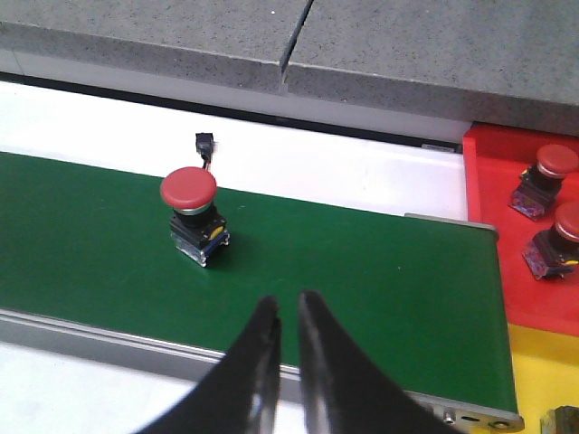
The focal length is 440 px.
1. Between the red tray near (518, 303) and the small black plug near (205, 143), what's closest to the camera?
The red tray.
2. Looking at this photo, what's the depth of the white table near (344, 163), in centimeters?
52.0 centimeters.
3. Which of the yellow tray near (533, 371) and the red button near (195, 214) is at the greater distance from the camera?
The yellow tray.
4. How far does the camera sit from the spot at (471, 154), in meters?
0.487 meters.
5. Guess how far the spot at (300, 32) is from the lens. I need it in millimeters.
528 millimeters.
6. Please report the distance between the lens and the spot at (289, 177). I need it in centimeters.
50.4 centimeters.
